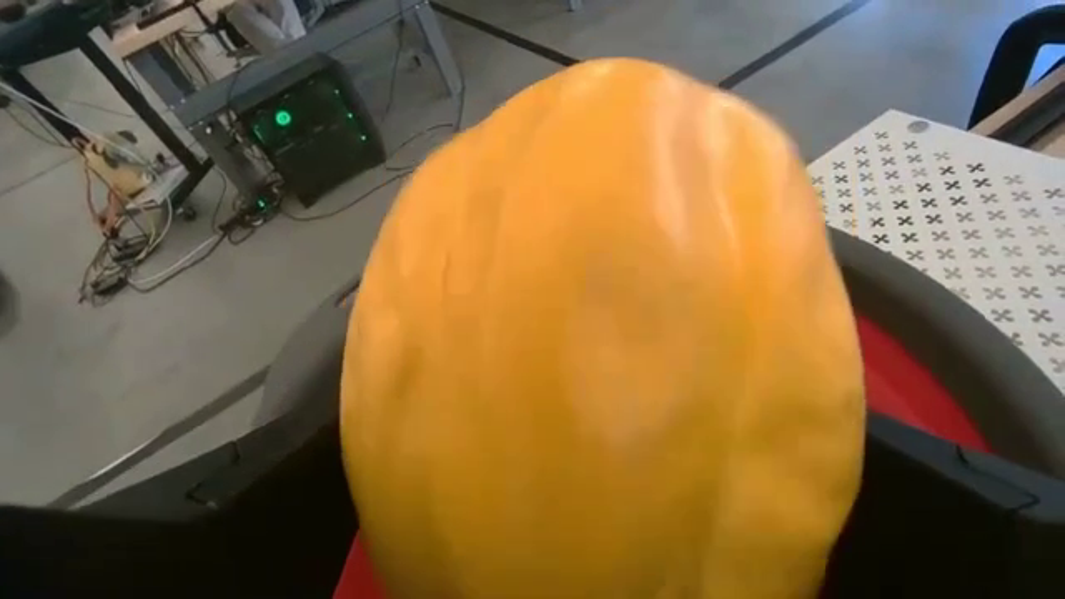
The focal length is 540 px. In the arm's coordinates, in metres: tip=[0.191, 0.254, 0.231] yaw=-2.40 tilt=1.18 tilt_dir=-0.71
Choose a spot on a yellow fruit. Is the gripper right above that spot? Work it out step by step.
Yellow fruit: pixel (599, 333)
Where the gripper would land: (586, 399)
Offset right in the picture ≈ 0.011 m
Offset up in the picture ≈ -0.024 m (as if seen from straight overhead; perspective puts the point's pixel above the landing spot)
Picture right, in the arm's axes = (cos(yaw), sin(yaw)) = (cos(-2.40), sin(-2.40)) = (-0.737, -0.675)
Picture up, in the arm's axes = (-sin(yaw), cos(yaw)) = (0.675, -0.737)
Move = offset right · picture right + offset up · picture up = 0.011 · (-0.737, -0.675) + (-0.024) · (0.675, -0.737) = (-0.024, 0.010) m
New position = tip + move = (0.191, 0.254) + (-0.024, 0.010) = (0.167, 0.264) m
Length of the move = √((-0.024)² + 0.010²) = 0.026 m
Lined up (within 0.02 m)? 0.026 ≥ 0.02, so no
